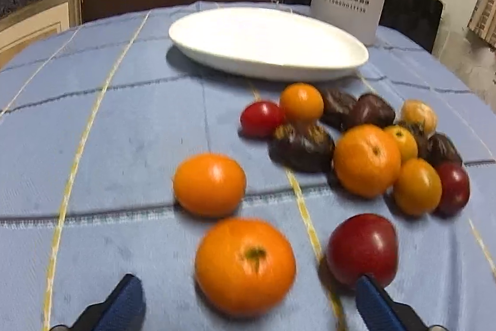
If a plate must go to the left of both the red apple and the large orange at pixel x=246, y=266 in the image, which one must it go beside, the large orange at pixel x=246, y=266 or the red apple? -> the large orange
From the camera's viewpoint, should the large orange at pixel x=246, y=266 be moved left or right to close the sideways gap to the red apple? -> right
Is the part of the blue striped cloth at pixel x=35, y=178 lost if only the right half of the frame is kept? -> yes
